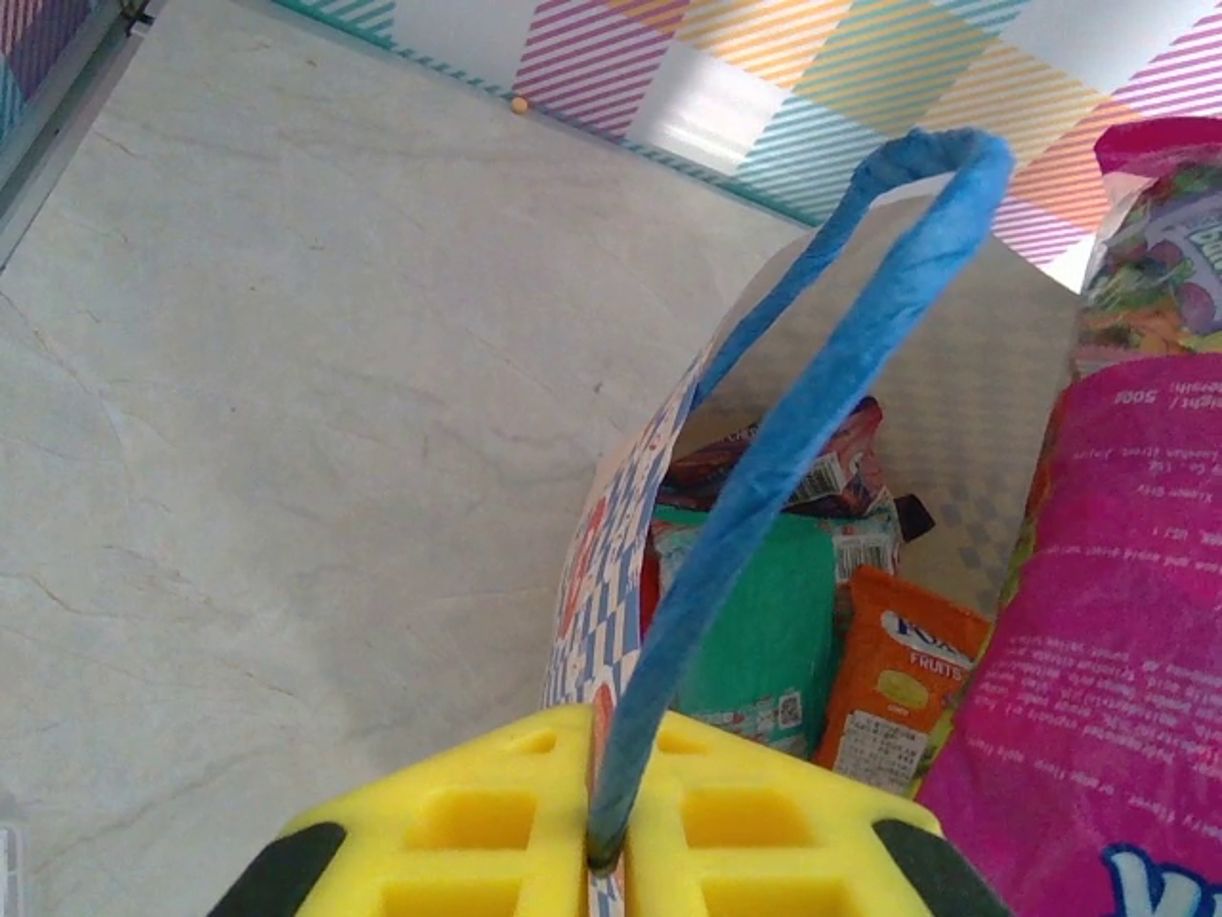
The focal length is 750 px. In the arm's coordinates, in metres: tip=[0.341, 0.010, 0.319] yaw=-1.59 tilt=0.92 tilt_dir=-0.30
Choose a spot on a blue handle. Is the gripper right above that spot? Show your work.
Blue handle: at (927, 256)
Where the gripper would land: (382, 780)
Offset right in the image ≈ -0.002 m
Offset up in the image ≈ 0.025 m
Image right, in the arm's axes = (cos(yaw), sin(yaw)) = (cos(-1.59), sin(-1.59)) = (-0.019, -1.000)
Image up, in the arm's axes = (-sin(yaw), cos(yaw)) = (1.000, -0.019)
Move = offset right × image right + offset up × image up = -0.002 × (-0.019, -1.000) + 0.025 × (1.000, -0.019) = (0.025, 0.002) m
Goal = tip + move = (0.341, 0.010) + (0.025, 0.002) = (0.366, 0.012) m
Length of the move = √(0.025² + 0.002²) = 0.025 m
Lined up (within 0.02 m)? 0.025 ≥ 0.02, so no
